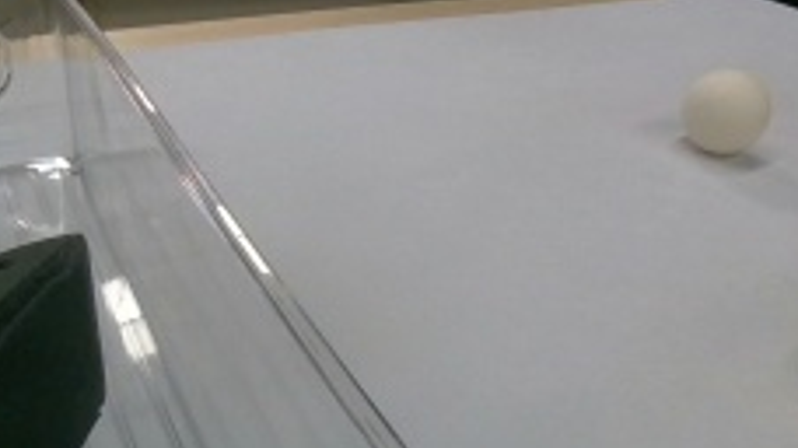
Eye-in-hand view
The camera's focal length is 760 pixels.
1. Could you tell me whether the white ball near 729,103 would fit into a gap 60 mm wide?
Yes
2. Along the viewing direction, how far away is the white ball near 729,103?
341 mm
